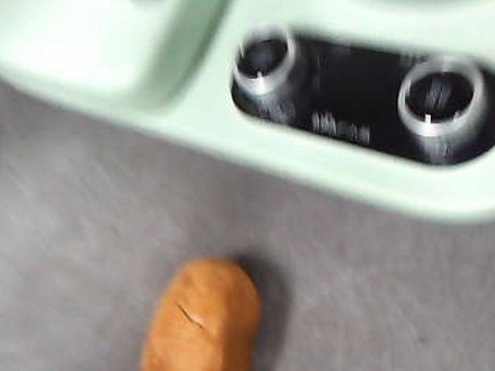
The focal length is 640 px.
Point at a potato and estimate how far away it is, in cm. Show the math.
Location: (196, 357)
Edge pixels: (147, 334), (249, 355)
Span in pixels = √((249 - 147)² + (355 - 334)²) = 104 px
True span ≈ 5.5 cm
Distance = focal length × true span / span in pixels = 640 × 5.5 / 104 = 33.8 cm
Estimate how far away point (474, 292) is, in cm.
30.6
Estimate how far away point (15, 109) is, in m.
0.49
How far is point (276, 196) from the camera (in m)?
0.37
